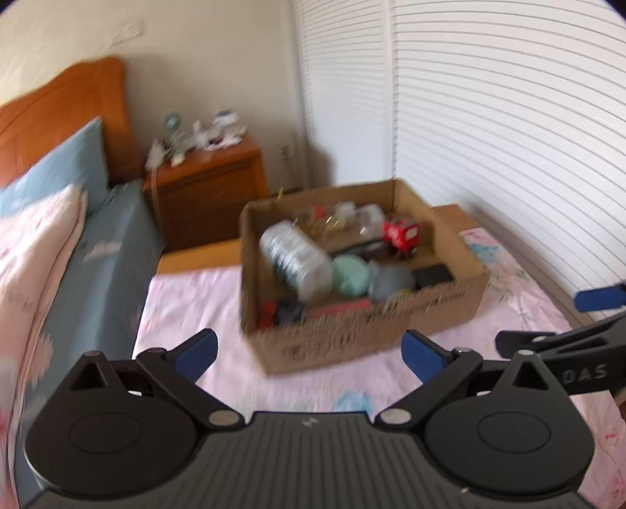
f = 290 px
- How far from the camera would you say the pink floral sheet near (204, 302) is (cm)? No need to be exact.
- 38 centimetres
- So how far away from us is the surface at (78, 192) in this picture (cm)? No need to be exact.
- 79 centimetres
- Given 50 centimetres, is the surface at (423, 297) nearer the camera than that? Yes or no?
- yes
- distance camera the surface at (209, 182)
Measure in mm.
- 1052 millimetres
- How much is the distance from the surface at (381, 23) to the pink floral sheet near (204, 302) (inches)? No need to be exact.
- 32 inches
